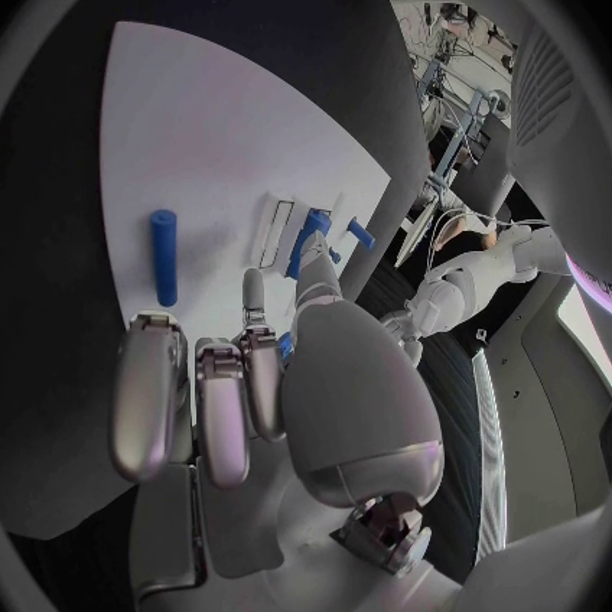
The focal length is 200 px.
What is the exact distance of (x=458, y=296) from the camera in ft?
1.06

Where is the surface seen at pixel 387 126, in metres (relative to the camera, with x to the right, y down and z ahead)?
(0.114, -0.198, 0.213)

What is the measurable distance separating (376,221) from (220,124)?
0.39 metres

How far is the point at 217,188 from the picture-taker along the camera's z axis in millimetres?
108

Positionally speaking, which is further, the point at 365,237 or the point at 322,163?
the point at 365,237

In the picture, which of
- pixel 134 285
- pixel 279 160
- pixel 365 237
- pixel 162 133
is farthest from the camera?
pixel 365 237

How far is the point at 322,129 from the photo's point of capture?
14.3 cm

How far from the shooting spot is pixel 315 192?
18.9 cm

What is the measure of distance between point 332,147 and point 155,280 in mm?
179

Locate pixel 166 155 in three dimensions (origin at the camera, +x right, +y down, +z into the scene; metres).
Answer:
(-0.069, -0.063, 0.072)

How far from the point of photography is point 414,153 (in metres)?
0.35

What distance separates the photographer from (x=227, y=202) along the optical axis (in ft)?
0.39

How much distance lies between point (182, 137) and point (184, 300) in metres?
0.10

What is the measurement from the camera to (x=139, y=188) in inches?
2.72

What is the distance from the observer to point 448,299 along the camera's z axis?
0.33 meters

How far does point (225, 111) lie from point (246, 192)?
50 mm

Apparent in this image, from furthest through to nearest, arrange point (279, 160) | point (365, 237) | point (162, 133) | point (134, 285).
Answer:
point (365, 237) > point (279, 160) > point (134, 285) > point (162, 133)

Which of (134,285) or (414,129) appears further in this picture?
(414,129)

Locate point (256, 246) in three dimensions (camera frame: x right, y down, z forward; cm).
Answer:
(-4.4, -4.3, 16.6)

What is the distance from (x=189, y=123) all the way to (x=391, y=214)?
509 mm

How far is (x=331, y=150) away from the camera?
16.8 cm

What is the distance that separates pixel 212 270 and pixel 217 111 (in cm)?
9.4

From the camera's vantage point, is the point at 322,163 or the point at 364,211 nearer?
the point at 322,163
